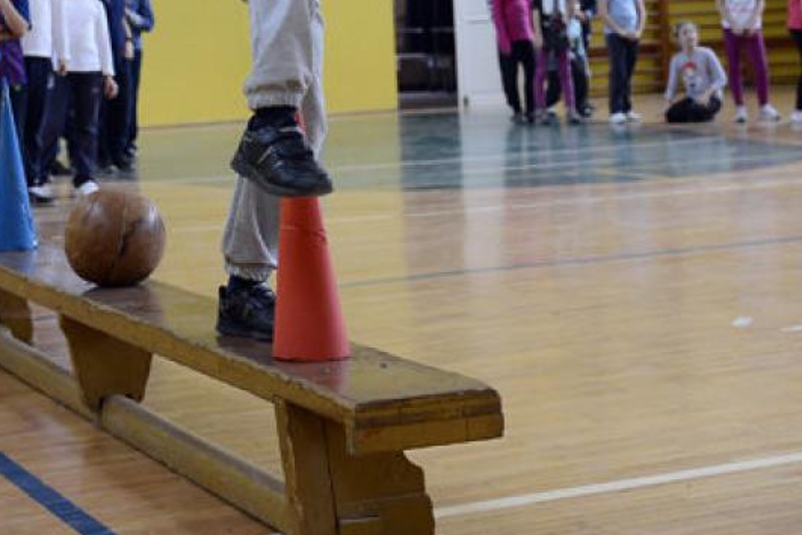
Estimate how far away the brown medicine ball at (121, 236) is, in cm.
414.1
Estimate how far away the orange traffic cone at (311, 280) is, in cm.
306.8
